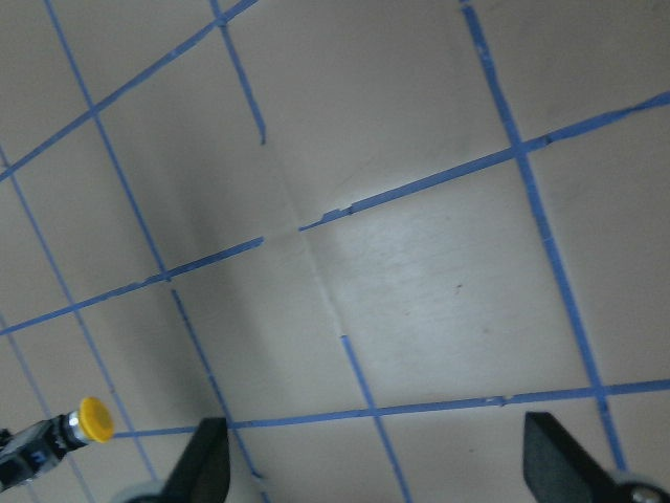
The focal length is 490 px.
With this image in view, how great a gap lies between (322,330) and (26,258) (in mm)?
564

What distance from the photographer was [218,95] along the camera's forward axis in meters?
0.56

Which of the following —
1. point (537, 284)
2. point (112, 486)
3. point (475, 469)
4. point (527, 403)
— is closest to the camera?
point (537, 284)

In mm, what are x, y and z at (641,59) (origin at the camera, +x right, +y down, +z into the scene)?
(237, -151, 376)

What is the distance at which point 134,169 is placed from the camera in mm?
648

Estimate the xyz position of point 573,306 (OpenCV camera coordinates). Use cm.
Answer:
(22.2, 5.0, 45.6)

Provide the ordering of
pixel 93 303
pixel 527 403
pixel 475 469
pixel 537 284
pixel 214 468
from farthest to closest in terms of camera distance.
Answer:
pixel 93 303 → pixel 475 469 → pixel 527 403 → pixel 537 284 → pixel 214 468

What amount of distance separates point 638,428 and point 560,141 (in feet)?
0.93

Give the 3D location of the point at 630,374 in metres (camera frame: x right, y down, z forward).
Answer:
(0.274, 0.113, 0.451)

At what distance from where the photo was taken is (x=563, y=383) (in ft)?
1.58

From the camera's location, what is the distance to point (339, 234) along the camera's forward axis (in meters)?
0.54

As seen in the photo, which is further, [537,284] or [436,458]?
[436,458]

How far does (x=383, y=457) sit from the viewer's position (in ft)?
2.00

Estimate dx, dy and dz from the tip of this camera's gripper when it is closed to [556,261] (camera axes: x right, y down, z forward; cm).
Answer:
(19.2, -5.0, 28.9)

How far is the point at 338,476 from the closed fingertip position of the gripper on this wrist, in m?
0.55

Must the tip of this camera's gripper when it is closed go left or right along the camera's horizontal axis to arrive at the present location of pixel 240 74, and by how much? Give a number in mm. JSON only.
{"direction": "left", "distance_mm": 118}

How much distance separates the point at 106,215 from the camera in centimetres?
70.1

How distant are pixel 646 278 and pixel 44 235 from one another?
82.2 centimetres

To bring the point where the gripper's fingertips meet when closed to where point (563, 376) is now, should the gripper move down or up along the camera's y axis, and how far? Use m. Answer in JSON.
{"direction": "down", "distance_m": 0.064}

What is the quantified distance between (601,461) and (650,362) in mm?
123

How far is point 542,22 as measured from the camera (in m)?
0.40

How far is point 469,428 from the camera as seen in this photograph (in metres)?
0.54

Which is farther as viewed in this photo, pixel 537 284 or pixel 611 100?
pixel 537 284

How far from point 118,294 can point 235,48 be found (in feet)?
1.38

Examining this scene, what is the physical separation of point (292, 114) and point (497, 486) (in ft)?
1.56

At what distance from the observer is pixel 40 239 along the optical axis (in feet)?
2.58

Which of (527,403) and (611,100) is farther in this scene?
(527,403)
